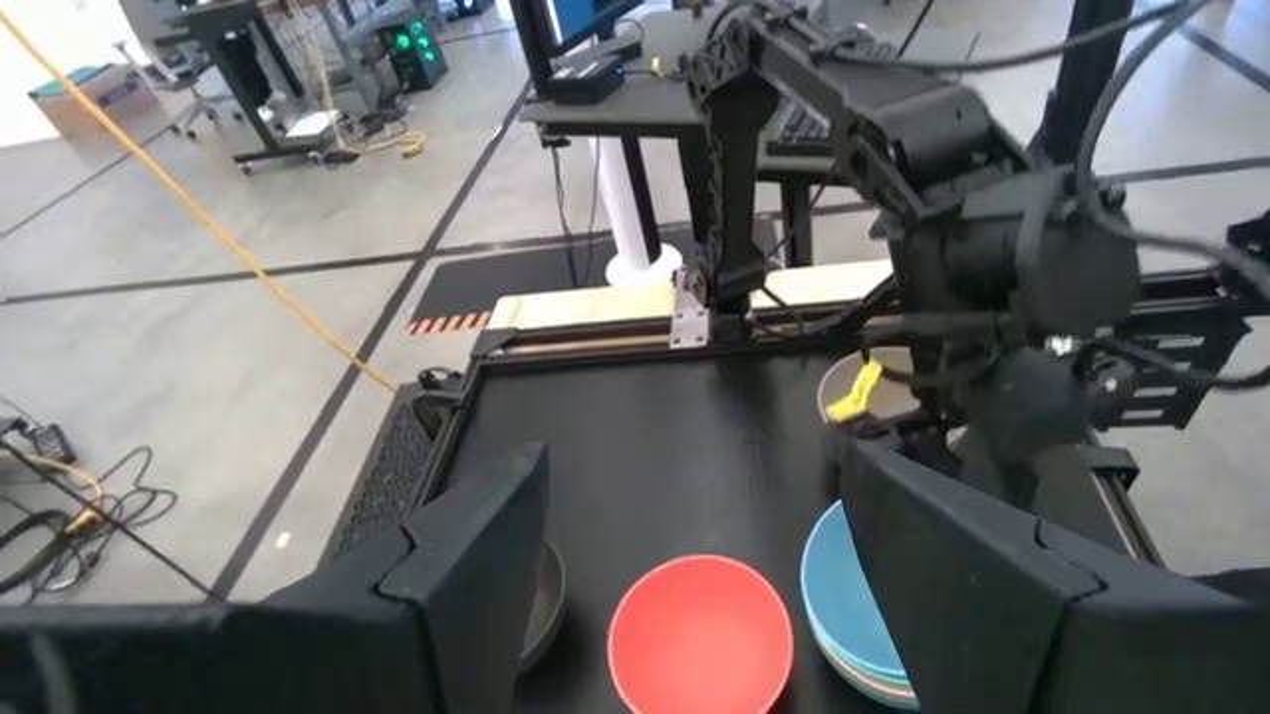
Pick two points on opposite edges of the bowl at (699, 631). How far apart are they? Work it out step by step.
Actual size ~ 15.0 cm
Edges: (610, 634), (790, 634)
Size in pixels = 790 - 610 = 180 px
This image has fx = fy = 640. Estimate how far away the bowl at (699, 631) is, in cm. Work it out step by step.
Distance = focal length * actual size / size in pixels = 640 * 15.0 / 180 = 53.3 cm
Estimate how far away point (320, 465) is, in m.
2.137
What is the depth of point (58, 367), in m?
2.930
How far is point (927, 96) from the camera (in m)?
0.369
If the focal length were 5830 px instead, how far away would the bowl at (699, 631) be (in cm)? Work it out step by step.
Distance = focal length * actual size / size in pixels = 5830 * 15.0 / 180 = 485.8 cm
